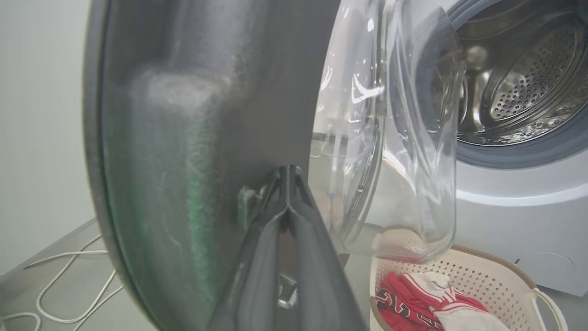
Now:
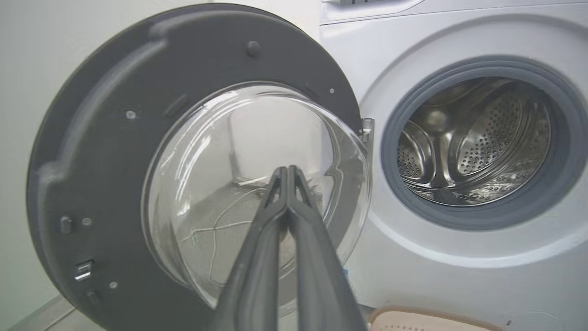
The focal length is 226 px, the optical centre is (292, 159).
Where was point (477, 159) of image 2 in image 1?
[514, 103]
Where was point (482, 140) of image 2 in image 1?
[523, 82]
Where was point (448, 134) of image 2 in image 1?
[486, 74]
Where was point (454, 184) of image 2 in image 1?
[483, 129]
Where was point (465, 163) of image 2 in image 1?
[499, 107]
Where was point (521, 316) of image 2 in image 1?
[531, 256]
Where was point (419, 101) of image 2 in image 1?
[460, 21]
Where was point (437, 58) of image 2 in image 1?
out of view
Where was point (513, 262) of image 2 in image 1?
[534, 202]
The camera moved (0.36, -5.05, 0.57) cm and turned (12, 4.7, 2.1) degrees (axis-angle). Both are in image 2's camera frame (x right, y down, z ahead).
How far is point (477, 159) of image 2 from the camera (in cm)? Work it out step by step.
Same point in image 1: (514, 103)
Lens distortion: too large to triangulate
Depth ≈ 73.6 cm
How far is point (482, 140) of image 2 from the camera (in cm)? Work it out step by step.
Same point in image 1: (523, 82)
Lens distortion: too large to triangulate
Depth ≈ 71.5 cm
